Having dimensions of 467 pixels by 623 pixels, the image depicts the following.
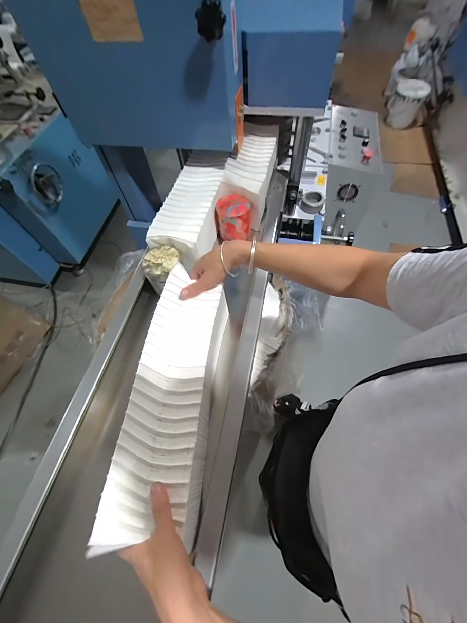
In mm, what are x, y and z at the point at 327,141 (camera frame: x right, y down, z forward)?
(411, -745, 1141)

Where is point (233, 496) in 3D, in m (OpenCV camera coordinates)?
(-0.001, 0.833, 1.172)

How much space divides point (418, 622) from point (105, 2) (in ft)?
2.674

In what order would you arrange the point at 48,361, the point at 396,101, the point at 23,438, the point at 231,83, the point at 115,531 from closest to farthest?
the point at 115,531 → the point at 231,83 → the point at 23,438 → the point at 48,361 → the point at 396,101

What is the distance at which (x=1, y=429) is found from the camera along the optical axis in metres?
1.392

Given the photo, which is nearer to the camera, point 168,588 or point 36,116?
point 168,588

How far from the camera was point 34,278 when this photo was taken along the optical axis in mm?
1593

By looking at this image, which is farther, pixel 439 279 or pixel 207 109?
pixel 207 109

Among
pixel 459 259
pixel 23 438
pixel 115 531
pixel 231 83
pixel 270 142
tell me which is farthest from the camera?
pixel 23 438

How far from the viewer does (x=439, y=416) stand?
0.187 metres

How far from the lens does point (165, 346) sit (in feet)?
1.427

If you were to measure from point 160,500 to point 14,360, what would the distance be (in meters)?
1.426

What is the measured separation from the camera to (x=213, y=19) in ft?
1.339

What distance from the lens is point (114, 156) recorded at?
71.5 centimetres

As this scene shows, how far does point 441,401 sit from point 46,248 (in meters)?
1.855

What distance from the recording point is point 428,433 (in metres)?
0.188

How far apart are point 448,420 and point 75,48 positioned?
808 millimetres

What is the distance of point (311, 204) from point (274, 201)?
0.236m

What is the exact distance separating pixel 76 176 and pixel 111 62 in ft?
3.307

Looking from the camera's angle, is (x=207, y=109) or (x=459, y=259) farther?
(x=207, y=109)

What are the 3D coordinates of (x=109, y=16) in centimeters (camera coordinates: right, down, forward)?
(-21.3, -50.7, 44.6)

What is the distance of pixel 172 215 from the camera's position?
600 millimetres

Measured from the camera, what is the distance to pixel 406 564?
17.0cm
